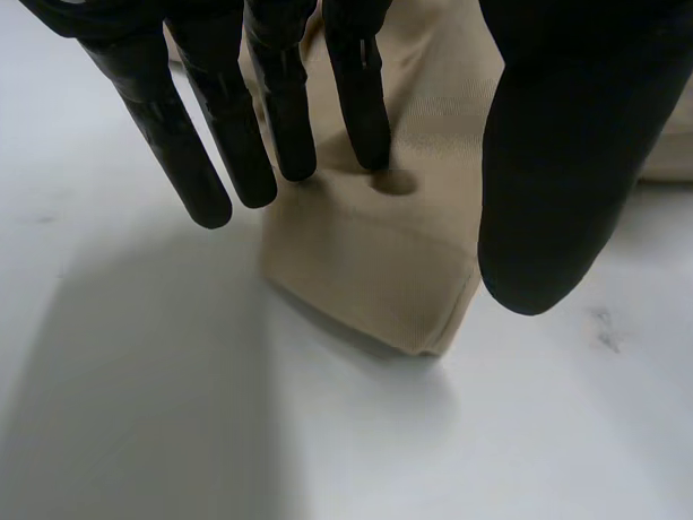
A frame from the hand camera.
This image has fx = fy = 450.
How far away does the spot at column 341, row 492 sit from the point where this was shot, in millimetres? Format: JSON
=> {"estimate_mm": 140}
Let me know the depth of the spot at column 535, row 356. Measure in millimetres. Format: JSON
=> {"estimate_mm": 189}
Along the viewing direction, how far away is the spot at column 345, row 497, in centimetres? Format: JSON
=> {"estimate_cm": 14.0}
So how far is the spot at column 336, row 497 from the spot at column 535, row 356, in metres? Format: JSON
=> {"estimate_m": 0.104}
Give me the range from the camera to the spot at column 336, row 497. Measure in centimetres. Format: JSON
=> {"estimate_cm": 14.0}
